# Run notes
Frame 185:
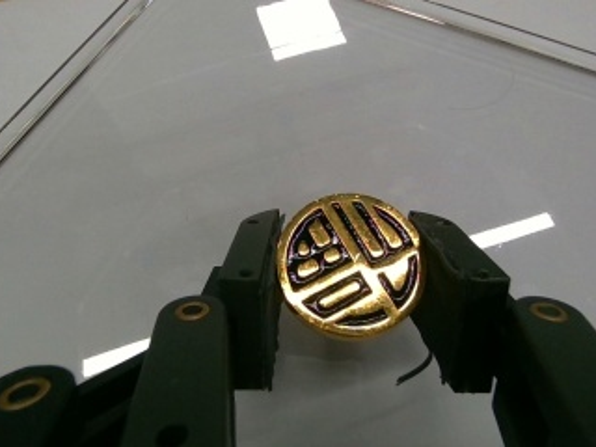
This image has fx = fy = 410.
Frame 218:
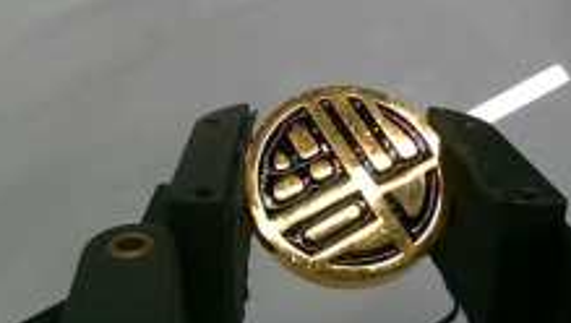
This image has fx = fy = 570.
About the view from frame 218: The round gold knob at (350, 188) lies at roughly 9.0cm from the camera.
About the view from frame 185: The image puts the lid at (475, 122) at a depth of 14.6cm.
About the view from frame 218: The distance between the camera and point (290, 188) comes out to 9.1cm.
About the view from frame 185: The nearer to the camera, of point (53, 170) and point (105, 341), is point (105, 341).
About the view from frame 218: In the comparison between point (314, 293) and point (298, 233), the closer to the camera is point (298, 233).
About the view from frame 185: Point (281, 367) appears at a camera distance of 11.7cm.
